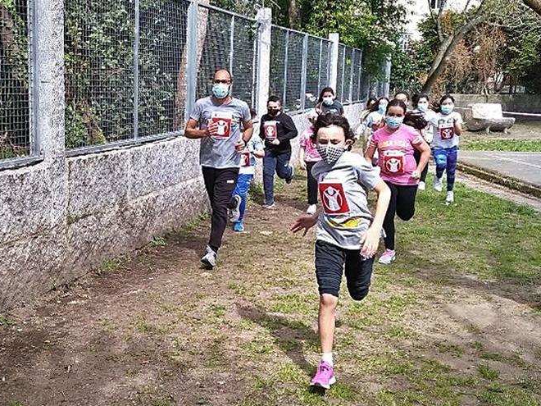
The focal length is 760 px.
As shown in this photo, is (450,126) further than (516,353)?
Yes

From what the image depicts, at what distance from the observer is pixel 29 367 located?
184 inches

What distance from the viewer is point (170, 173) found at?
27.9 ft

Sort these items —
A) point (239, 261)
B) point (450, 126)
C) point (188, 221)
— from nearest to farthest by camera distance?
point (239, 261)
point (188, 221)
point (450, 126)

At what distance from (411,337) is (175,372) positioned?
5.98 feet

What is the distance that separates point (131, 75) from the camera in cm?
767

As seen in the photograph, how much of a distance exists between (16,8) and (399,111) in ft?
13.1

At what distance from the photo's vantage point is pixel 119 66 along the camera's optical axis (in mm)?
7386

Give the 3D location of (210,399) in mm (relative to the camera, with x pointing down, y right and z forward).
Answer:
(1123, -345, 4337)

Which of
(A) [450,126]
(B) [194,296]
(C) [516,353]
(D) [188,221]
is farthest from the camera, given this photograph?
(A) [450,126]

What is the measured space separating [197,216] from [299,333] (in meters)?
4.27

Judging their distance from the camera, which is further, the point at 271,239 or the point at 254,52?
the point at 254,52

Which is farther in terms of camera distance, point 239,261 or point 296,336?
point 239,261

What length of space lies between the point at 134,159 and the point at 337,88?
1499 cm

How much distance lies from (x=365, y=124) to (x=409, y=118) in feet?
11.6

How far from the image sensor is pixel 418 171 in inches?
302

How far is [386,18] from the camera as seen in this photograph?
2683 cm

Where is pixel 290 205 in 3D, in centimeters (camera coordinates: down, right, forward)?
(4, 30, 1133)

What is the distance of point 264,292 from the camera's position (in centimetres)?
653

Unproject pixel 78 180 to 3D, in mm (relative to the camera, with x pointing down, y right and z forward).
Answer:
(-193, -1619, 6375)

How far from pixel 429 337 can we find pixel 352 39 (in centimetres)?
1942

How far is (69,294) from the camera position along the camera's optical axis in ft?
20.2

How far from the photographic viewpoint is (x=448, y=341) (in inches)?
215
